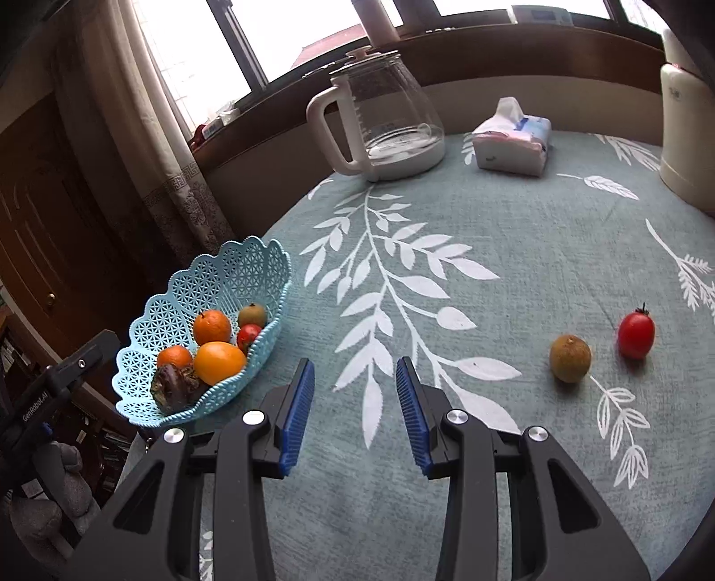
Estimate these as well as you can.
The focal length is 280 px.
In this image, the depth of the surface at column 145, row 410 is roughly 17.1 cm.
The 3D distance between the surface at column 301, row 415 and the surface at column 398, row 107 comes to 39.2 cm.
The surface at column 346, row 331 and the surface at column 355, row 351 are 2.2 cm apart.
